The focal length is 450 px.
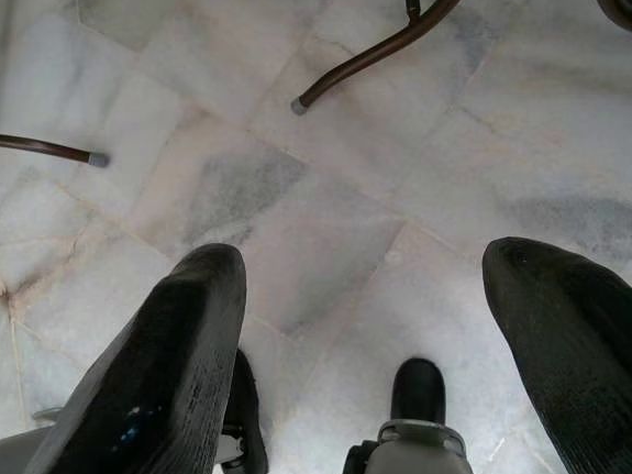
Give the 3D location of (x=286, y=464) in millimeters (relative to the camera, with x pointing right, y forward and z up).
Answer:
(-42, 625, -318)

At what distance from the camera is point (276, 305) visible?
0.665 m

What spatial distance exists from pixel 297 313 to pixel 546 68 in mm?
510

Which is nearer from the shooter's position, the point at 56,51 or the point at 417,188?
the point at 417,188

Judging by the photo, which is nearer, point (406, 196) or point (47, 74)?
point (406, 196)

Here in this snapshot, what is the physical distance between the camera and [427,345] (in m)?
0.613

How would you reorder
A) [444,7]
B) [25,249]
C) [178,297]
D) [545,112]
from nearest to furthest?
[178,297] → [444,7] → [545,112] → [25,249]

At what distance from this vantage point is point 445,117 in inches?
26.03

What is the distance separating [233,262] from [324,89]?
0.600 m

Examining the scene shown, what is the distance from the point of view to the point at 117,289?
72.5cm

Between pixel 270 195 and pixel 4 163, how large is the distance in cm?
53.9

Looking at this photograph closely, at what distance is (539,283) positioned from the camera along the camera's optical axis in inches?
3.07

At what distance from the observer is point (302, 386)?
63.8 centimetres

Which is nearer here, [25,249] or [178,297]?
[178,297]

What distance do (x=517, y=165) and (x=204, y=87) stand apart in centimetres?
52.3

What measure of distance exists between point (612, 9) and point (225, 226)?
56.0 centimetres

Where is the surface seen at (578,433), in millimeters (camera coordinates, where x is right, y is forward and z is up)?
(41, 69, -31)

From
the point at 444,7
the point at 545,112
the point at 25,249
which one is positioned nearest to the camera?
the point at 444,7

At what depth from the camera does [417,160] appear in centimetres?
66.0

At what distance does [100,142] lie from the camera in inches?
31.24

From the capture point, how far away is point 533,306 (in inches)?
3.15

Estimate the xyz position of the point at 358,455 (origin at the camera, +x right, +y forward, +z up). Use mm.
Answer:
(32, 336, -164)

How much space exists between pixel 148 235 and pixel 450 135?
501 mm
